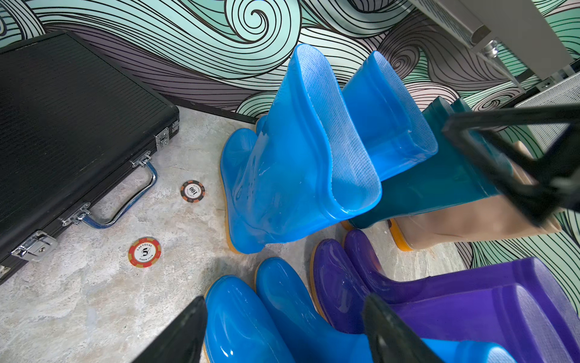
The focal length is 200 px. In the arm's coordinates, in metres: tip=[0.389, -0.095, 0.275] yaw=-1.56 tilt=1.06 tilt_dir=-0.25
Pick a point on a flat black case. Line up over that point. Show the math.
Flat black case: at (72, 125)
Where the gripper would land: (212, 310)
Gap right in the image ~ -0.223 m
Gap up in the image ~ 0.199 m
Image right, in the arm's axes = (cos(yaw), sin(yaw)) = (cos(-1.56), sin(-1.56)) = (0.011, -1.000)
Image up, in the arm's axes = (-sin(yaw), cos(yaw)) = (1.000, 0.011)
Move = gap right * image right + gap up * image up = -0.223 * (0.011, -1.000) + 0.199 * (1.000, 0.011) = (0.197, 0.225) m
Target = tip + move = (0.389, -0.095) + (0.197, 0.225) = (0.586, 0.130) m
Length of the move = sqrt(0.197**2 + 0.225**2) = 0.299 m
Already lined up (within 0.02 m)? 0.299 >= 0.02, so no
